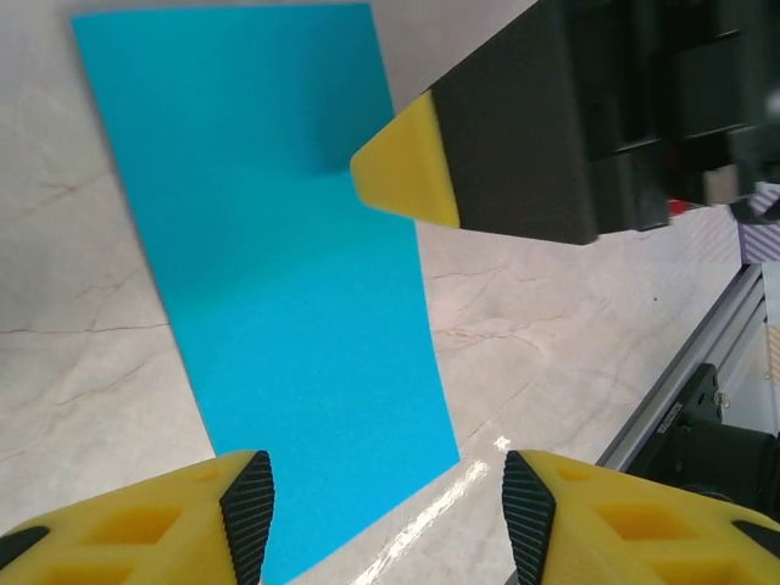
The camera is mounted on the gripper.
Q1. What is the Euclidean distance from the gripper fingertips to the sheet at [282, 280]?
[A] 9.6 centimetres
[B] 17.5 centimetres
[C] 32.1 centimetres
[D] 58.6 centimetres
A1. A

